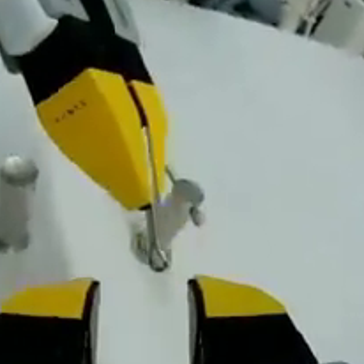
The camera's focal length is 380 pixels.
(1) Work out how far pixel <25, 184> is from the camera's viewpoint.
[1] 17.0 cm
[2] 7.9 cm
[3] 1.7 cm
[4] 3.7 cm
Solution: 1
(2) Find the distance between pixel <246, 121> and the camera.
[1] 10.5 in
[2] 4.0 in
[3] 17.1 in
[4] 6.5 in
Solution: 3
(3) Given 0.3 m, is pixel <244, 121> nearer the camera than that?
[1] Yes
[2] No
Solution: 2
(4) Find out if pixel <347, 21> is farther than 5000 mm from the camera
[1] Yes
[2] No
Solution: 2
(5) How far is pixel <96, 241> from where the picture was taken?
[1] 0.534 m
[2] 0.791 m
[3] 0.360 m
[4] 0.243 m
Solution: 4
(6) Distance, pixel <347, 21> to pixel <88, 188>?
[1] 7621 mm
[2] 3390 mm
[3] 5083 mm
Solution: 2
